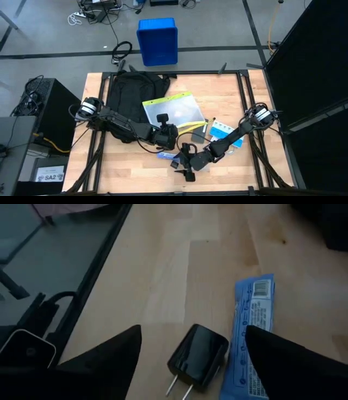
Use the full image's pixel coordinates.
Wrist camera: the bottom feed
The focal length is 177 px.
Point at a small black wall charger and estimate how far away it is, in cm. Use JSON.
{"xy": [198, 356], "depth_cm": 12.5}
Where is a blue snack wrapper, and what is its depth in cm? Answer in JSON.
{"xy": [243, 315], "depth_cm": 15.5}
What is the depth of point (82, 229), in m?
1.967
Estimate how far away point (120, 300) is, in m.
0.205
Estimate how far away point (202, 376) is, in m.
0.119
